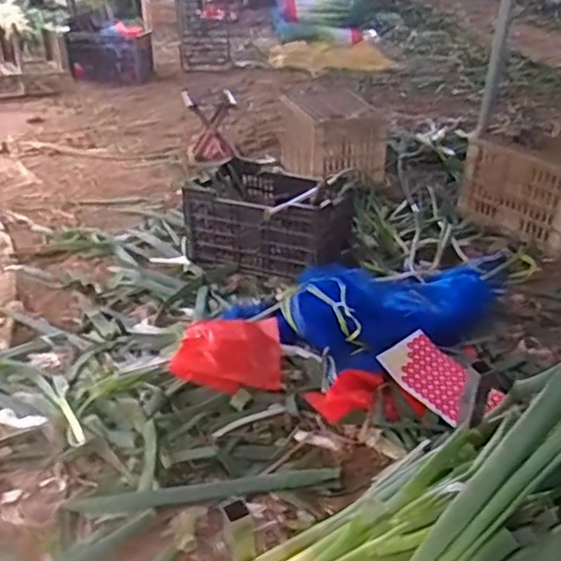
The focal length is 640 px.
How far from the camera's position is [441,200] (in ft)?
8.003

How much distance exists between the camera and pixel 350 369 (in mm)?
1522

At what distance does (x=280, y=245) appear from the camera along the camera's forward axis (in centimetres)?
189.9

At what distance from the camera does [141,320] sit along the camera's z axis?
1.744m

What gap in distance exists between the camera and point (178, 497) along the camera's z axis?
1193mm

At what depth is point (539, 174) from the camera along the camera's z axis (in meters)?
2.147

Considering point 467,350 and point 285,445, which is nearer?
point 285,445

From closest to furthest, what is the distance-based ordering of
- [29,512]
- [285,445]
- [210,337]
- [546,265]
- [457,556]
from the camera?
[457,556], [29,512], [285,445], [210,337], [546,265]

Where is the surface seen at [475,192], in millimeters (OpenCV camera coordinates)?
(732, -323, 2356)

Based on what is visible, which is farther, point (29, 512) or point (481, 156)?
point (481, 156)

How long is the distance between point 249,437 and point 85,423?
336 mm

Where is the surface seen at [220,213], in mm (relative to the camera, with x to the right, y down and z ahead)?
(-173, -194, 1973)

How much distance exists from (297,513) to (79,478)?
430 mm

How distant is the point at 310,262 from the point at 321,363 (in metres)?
0.401

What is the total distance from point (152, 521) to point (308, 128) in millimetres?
1731

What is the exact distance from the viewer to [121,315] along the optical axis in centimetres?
176.7

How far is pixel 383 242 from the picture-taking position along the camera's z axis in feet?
7.002

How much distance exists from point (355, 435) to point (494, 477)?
82.1cm

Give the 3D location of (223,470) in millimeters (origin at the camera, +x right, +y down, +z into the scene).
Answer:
(-113, 388, 1275)

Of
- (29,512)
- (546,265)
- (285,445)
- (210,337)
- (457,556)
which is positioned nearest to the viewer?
(457,556)

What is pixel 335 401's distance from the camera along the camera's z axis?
4.636 feet

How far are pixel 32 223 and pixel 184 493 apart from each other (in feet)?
4.776

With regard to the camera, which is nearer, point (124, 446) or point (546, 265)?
point (124, 446)
